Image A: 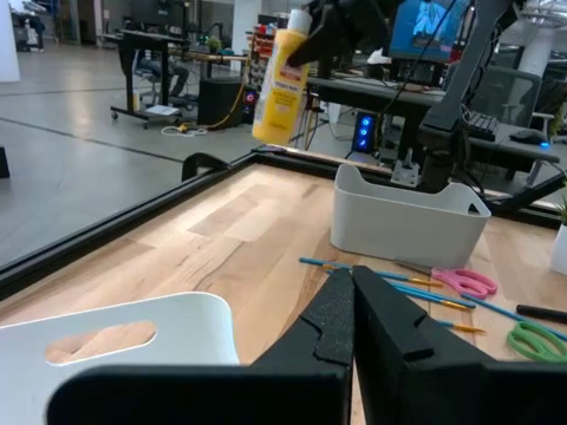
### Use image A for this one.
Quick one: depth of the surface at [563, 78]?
3.851m

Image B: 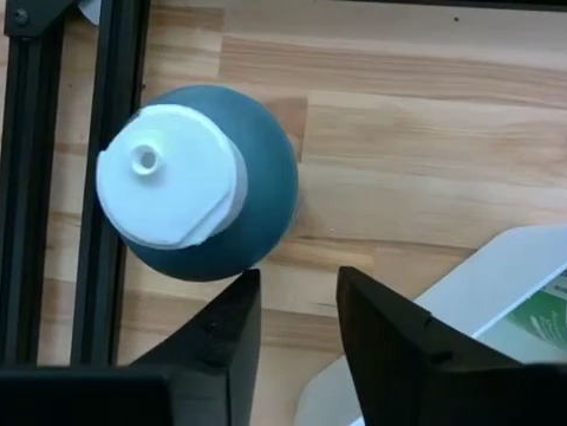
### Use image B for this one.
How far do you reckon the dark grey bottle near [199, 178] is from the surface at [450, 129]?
0.197m

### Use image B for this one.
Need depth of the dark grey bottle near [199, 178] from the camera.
0.068m

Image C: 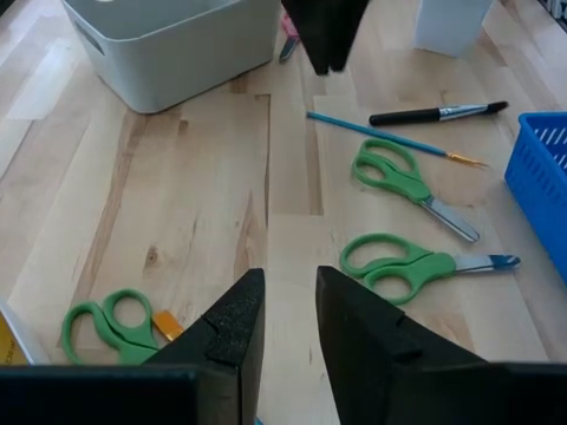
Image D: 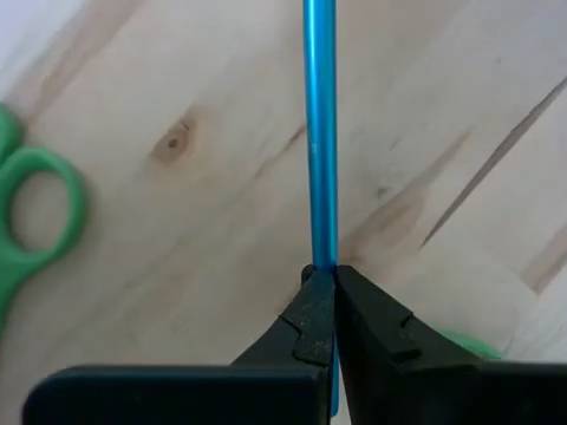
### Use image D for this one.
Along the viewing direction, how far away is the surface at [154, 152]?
0.123m

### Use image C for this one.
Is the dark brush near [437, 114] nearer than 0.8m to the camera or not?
yep

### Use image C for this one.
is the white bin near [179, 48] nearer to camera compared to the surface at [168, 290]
nope

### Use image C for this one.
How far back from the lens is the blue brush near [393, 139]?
0.360m

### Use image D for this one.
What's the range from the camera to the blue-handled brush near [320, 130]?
0.101m

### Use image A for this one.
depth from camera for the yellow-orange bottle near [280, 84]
0.475m

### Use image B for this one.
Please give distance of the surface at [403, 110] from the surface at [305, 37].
0.072m

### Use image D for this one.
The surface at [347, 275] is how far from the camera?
0.098m

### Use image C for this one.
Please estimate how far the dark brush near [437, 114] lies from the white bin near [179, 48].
0.246m

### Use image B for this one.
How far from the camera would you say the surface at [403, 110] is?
0.226m

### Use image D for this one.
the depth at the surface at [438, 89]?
0.123m

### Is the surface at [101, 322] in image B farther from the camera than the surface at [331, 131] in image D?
yep

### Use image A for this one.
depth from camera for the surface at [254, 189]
0.662m

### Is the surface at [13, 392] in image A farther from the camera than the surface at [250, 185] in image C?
nope

